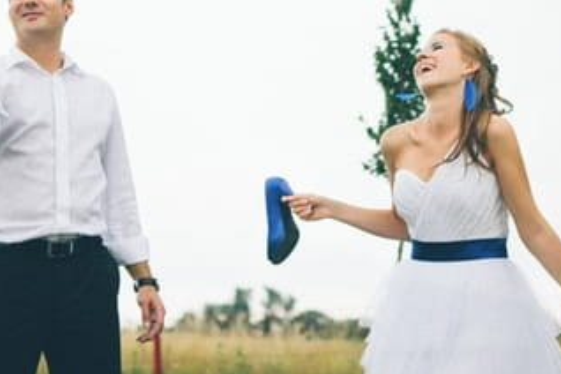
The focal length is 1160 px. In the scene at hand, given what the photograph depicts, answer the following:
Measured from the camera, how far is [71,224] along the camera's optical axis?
4124 mm

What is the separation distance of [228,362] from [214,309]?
296 inches

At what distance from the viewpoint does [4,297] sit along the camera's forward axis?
4037 millimetres

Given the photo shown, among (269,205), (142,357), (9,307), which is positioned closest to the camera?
(9,307)

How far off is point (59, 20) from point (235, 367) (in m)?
10.2

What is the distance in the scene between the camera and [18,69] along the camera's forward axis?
4.31m

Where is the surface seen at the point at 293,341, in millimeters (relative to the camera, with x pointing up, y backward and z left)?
(-1964, -14894, -168)

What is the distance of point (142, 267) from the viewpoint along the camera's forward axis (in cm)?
449

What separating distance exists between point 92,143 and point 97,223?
306 mm

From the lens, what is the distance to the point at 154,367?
1391cm

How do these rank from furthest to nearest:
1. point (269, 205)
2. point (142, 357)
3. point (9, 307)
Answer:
point (142, 357)
point (269, 205)
point (9, 307)

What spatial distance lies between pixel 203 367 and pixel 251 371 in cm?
62

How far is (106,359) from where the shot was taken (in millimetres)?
4193

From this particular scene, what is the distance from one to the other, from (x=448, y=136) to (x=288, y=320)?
11386 millimetres

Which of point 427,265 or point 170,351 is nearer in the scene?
point 427,265

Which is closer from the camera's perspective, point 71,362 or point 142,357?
point 71,362

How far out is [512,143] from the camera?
4.37 metres

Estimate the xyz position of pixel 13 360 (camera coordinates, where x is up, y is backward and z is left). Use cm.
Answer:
(-60, -407, 93)

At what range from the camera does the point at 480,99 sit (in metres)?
4.56

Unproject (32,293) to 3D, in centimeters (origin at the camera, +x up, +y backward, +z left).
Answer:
(-37, -405, 86)

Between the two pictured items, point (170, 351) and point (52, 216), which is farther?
point (170, 351)

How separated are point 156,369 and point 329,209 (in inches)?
354

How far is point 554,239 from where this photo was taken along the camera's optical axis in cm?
438
